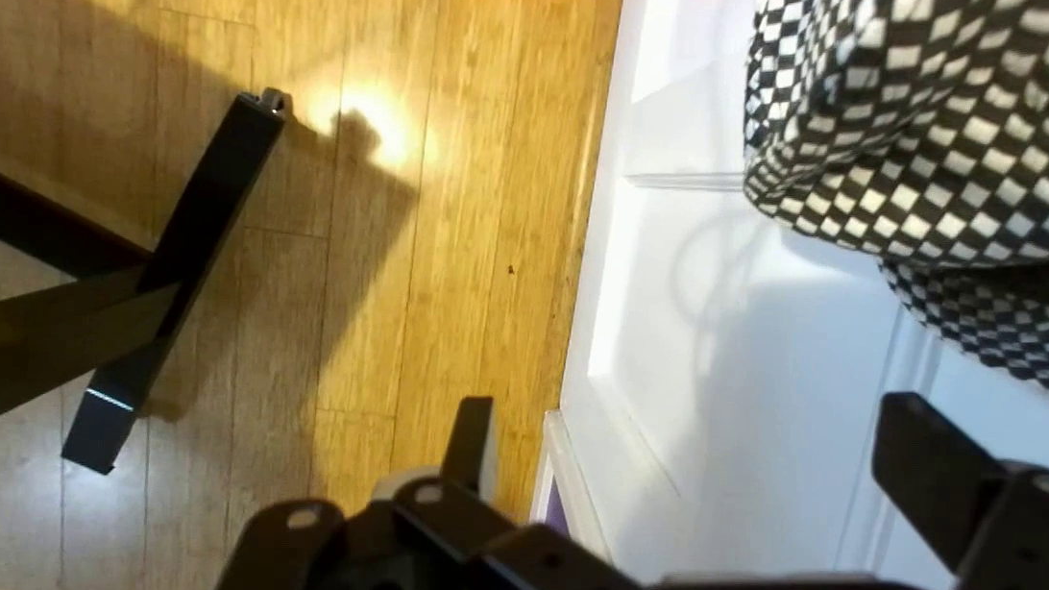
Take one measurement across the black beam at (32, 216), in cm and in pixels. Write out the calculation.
True span ≈ 8.3 cm
Opposite edges: (16, 248), (43, 197)
Span in the image = √((43 - 16)² + (248 - 197)²) = 58 px
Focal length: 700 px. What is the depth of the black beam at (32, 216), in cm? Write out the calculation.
Distance from the camera = focal length × true span / span in the image = 700 × 8.3 / 58 = 100.2 cm
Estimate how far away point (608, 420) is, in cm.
92.1
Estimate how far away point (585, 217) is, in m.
1.267
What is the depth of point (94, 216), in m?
1.172
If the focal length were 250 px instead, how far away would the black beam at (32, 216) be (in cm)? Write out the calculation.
Distance from the camera = focal length × true span / span in the image = 250 × 8.3 / 58 = 35.8 cm
